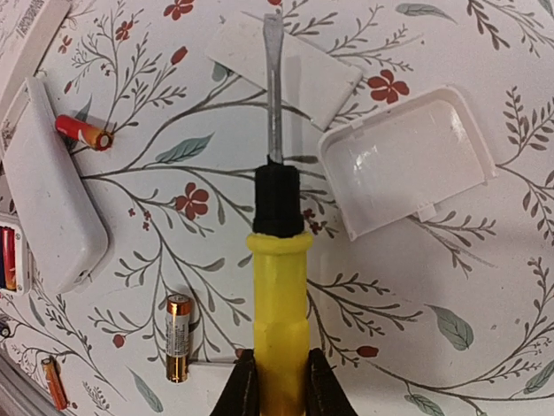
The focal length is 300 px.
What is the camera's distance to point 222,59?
112 millimetres

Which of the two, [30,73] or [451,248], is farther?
[30,73]

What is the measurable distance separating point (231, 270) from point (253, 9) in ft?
0.361

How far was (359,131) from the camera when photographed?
102 mm

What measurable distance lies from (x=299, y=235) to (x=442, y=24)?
99 millimetres

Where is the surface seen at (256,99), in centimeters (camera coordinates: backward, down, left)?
(-11.2, -4.2, 0.8)

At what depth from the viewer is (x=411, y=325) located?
0.100 m

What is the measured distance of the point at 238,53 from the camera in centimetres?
11.0

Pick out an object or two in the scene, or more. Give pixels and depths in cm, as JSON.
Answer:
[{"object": "yellow-handled screwdriver", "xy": [277, 288], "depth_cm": 7.9}, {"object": "cover plate", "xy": [286, 67], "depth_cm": 10.7}]

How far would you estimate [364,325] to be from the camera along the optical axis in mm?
105

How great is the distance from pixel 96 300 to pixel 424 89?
184 mm

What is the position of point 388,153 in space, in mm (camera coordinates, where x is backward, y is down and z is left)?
(-100, -19, -39)

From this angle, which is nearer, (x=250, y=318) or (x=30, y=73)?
(x=250, y=318)

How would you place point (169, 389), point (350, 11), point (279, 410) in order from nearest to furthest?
1. point (279, 410)
2. point (350, 11)
3. point (169, 389)

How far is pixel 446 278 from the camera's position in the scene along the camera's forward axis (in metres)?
0.097

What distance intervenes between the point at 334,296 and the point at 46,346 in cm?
20.8

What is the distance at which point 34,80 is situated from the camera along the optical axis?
137mm

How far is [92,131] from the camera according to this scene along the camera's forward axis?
0.403 ft
